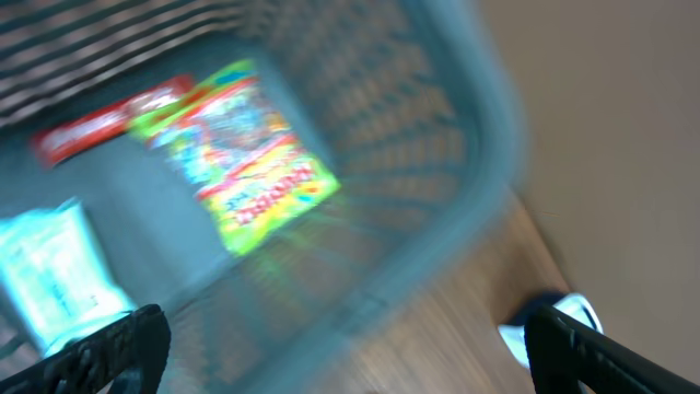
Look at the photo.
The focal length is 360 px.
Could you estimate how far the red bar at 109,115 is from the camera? 0.354 meters.
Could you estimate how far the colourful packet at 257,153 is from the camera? 0.389 meters.
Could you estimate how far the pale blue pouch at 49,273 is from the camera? 0.321 meters.
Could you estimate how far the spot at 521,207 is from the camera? 0.615 meters.
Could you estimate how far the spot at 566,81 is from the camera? 0.440 meters.
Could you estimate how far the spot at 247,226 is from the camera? 0.385 meters.
